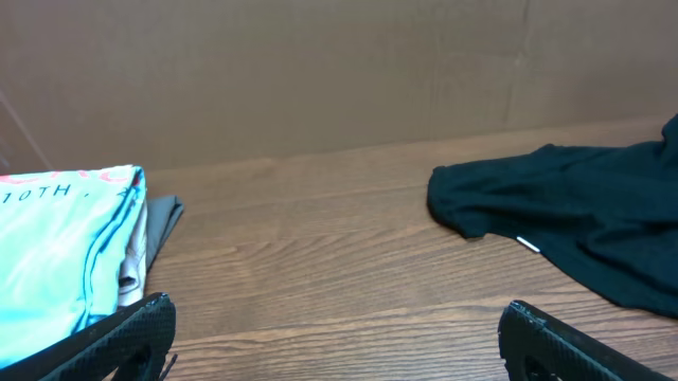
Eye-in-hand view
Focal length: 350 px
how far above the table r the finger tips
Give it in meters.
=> 0.17 meters
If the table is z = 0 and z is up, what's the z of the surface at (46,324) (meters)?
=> 0.05 meters
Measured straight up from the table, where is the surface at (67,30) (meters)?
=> 0.23 meters
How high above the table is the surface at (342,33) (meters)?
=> 0.19 meters
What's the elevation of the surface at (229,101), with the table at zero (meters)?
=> 0.11 meters
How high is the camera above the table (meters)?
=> 0.25 meters
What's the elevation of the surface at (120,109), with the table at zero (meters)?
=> 0.11 meters
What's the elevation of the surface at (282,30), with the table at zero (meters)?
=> 0.20 meters
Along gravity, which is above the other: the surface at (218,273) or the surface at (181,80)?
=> the surface at (181,80)
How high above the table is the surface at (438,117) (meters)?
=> 0.04 meters
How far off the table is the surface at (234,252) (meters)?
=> 0.00 meters
